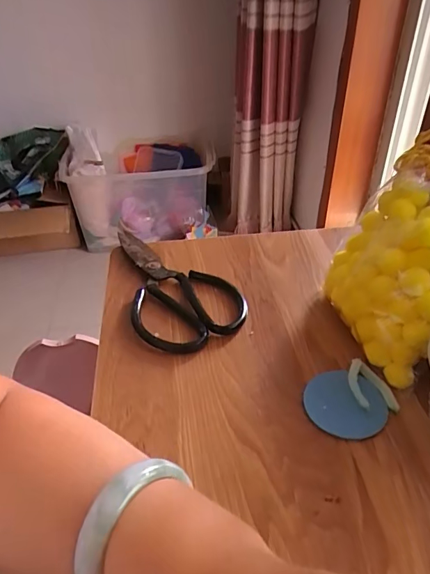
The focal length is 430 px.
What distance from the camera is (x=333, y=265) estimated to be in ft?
1.221

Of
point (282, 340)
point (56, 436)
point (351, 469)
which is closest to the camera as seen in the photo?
point (56, 436)

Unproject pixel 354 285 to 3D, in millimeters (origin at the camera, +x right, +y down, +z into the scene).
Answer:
(110, -1, 342)

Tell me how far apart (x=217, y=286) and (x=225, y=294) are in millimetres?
13

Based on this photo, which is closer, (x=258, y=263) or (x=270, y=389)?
(x=270, y=389)

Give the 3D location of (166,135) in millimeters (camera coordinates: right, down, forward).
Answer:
(-170, -533, 1526)

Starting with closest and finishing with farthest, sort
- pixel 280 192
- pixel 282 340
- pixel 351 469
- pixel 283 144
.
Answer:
pixel 351 469 → pixel 282 340 → pixel 283 144 → pixel 280 192

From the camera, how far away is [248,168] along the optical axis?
56.75 inches

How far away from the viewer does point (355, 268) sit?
0.346m

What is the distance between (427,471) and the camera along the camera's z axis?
0.907 feet

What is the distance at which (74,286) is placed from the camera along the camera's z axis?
5.781 ft

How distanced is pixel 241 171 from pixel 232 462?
1.240 m

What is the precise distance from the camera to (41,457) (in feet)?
0.738

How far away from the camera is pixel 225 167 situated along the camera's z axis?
1.690m

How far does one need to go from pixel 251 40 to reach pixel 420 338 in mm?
1022

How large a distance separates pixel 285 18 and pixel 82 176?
781 millimetres

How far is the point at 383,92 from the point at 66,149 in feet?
3.689

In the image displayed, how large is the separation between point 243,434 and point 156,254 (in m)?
0.228

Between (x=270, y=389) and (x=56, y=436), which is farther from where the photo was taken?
(x=270, y=389)

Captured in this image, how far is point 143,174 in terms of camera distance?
1.451 meters

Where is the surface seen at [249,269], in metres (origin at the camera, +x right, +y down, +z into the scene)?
(0.035, -0.017, 0.440)

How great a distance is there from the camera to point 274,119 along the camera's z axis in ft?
4.219
